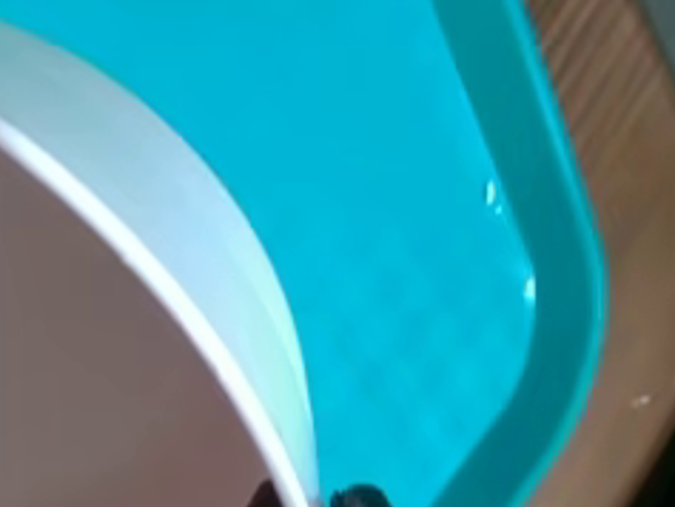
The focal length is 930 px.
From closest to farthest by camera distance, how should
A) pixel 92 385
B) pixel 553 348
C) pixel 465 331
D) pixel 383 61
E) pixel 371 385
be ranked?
pixel 92 385 → pixel 383 61 → pixel 371 385 → pixel 465 331 → pixel 553 348

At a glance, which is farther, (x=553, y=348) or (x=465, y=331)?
(x=553, y=348)

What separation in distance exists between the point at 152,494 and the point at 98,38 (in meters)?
0.088

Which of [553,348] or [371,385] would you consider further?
[553,348]

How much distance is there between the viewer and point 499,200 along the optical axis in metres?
0.261

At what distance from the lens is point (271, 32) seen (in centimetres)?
19.3

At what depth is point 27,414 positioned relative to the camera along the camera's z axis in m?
0.113

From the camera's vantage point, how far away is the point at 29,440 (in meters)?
0.114

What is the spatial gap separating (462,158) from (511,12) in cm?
4.1

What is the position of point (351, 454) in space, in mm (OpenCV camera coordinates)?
(3, 51, 239)

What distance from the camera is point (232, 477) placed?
4.43 inches

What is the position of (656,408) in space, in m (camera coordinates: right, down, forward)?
(0.121, 0.059, 0.357)

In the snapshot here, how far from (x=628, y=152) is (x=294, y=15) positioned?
0.153 meters

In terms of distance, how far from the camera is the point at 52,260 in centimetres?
10.5

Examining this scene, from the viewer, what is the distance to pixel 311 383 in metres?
0.223

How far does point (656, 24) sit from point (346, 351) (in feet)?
0.504

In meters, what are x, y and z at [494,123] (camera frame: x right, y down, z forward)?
(0.042, -0.035, 0.246)

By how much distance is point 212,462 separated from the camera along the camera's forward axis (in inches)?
4.44

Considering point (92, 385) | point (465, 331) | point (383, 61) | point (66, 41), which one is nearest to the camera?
point (92, 385)

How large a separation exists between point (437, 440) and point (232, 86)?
125 millimetres

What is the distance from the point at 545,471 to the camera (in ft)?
0.922

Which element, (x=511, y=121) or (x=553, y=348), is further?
(x=553, y=348)

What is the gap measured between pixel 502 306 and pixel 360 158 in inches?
3.10
